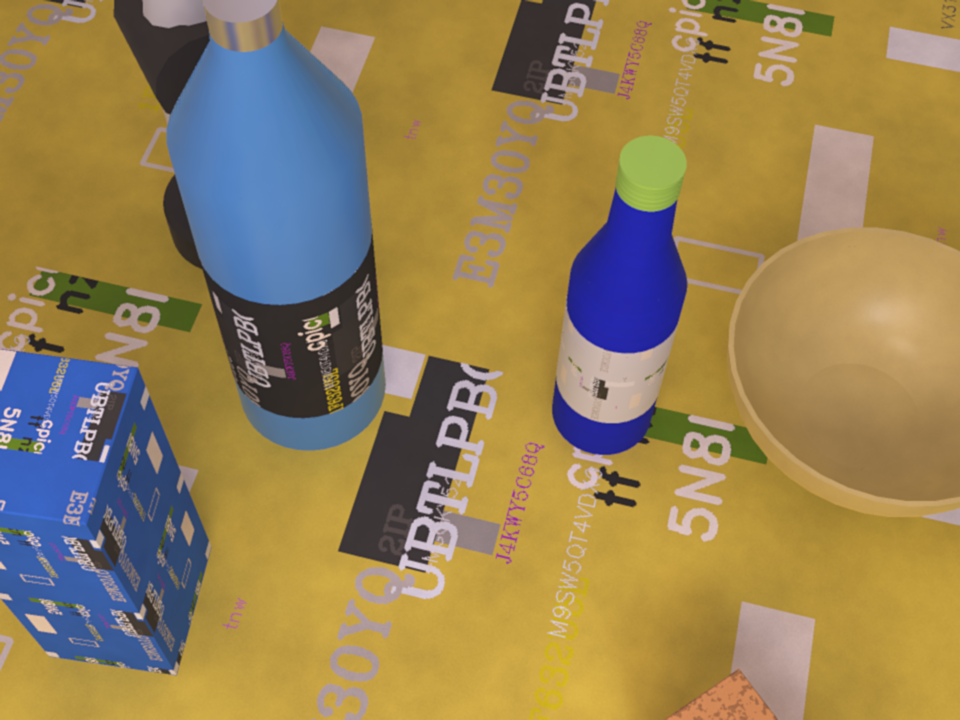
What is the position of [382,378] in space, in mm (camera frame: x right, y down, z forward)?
(-57, 11, 754)

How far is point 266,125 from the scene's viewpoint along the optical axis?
0.537m

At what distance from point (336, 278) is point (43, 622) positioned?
0.736 ft

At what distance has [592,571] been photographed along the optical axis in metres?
0.718

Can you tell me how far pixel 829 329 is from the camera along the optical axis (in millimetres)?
789

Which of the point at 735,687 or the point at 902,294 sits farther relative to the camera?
the point at 902,294

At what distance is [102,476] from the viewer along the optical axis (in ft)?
1.722

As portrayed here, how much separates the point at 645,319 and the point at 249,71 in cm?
23.0

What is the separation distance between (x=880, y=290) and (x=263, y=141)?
41.7 cm

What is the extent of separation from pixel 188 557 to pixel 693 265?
0.368 m

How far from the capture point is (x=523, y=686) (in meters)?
0.683

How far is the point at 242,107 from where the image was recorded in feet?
1.745

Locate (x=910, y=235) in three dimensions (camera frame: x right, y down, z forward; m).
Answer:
(0.254, -0.073, 0.755)

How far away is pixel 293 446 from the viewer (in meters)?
0.751

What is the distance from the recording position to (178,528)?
64.8 centimetres

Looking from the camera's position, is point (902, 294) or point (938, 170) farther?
point (938, 170)

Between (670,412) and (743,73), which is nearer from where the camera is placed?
(670,412)
